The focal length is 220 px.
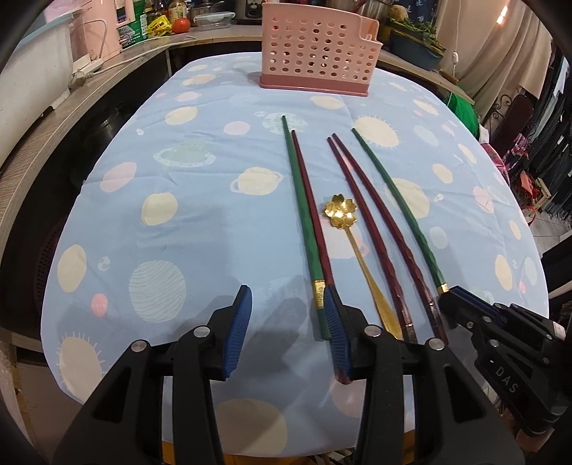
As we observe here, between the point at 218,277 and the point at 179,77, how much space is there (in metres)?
0.42

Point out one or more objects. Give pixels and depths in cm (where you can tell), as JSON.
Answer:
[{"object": "pink perforated basket", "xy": [318, 47], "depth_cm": 23.0}, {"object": "blue planet-print tablecloth", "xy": [179, 215], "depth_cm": 16.2}, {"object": "gold flower-bowled spoon", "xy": [341, 213], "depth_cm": 16.8}, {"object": "wooden counter", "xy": [54, 118]}]

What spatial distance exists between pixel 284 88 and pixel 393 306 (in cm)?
32.4

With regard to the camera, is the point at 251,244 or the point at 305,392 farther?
the point at 251,244

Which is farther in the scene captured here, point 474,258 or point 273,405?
point 474,258

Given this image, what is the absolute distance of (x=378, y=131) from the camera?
0.812 ft

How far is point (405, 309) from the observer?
0.442 feet

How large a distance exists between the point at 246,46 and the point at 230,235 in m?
0.62

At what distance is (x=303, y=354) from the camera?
12.1cm

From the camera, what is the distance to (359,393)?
10.8 cm

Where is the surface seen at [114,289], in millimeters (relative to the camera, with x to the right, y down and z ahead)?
(-130, 43, 125)

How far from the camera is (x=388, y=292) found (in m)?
0.14

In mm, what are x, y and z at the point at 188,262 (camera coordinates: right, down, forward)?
(-69, 22, 143)

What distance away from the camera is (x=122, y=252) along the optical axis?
14.0cm

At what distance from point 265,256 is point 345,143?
0.518 feet

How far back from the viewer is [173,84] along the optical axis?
0.30m

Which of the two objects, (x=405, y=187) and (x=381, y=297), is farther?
(x=405, y=187)

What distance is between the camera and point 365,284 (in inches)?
5.79
